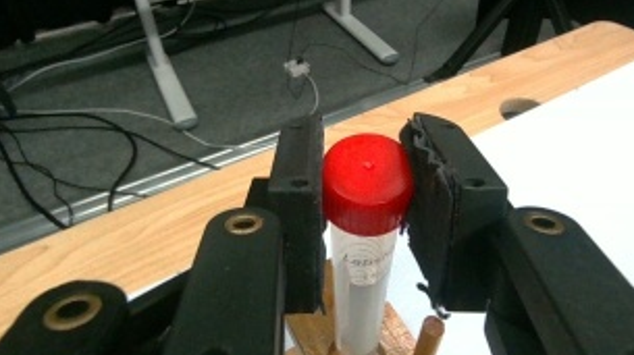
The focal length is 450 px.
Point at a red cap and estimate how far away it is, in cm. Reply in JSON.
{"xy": [368, 179], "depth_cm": 8.8}
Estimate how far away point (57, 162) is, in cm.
130.2
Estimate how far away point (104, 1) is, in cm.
183.3
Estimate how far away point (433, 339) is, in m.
0.194
